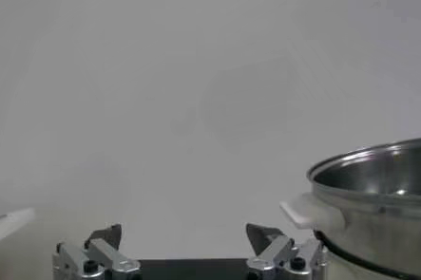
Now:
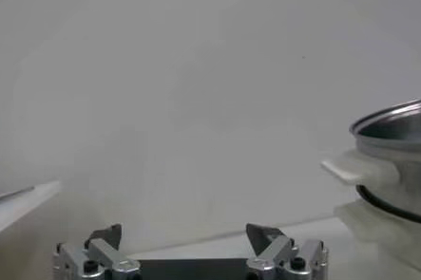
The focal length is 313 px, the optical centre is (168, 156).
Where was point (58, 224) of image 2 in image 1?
[29, 252]
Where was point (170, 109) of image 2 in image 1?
[147, 142]
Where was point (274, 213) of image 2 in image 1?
[244, 247]
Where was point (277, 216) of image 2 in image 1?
[247, 251]
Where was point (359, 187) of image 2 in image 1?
[316, 228]
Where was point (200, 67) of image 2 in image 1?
[176, 104]
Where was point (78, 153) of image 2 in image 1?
[54, 181]
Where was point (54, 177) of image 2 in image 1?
[28, 204]
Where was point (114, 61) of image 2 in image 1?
[95, 94]
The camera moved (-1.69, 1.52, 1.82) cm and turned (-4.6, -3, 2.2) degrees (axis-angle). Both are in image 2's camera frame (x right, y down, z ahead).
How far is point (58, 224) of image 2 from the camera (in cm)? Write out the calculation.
Same point in image 1: (29, 252)
Lens distortion: small
Corrected for the turn = (29, 252) rotated by (4.6, 3, -2.2) degrees = (54, 228)
Parallax in x = 54 − 58 = -4 px, too small to triangulate
Estimated depth ≈ 73.2 cm
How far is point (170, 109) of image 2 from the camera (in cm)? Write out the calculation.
Same point in image 1: (147, 142)
Lens distortion: small
Corrected for the turn = (147, 142) rotated by (4.6, 3, -2.2) degrees = (162, 117)
Parallax in x = 162 − 170 = -8 px, too small to triangulate
Estimated depth ≈ 64.6 cm
